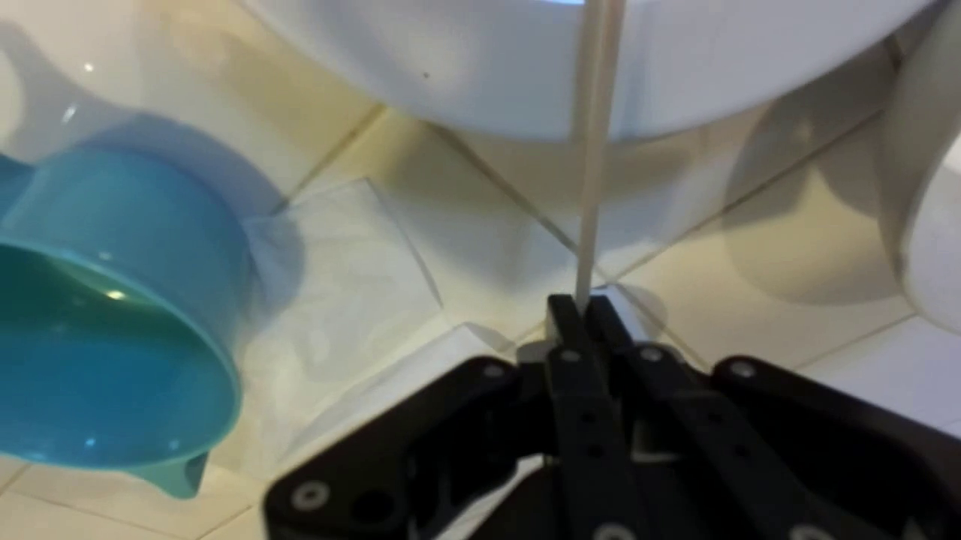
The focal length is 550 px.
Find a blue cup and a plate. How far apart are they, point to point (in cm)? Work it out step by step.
Blue cup: at (142, 203), depth ~ 14.9 cm
Plate: at (480, 86), depth ~ 14.3 cm
Gap across the image ~ 9.6 cm
Depth gap = 14.9 - 14.3 = 0.6 cm
Straight-line distance = sqrt(gap across the image**2 + depth gap**2) = sqrt(9.6**2 + 0.6**2) = 9.6 cm
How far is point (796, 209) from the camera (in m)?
0.203
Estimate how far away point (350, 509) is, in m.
0.084
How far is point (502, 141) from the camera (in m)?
0.180
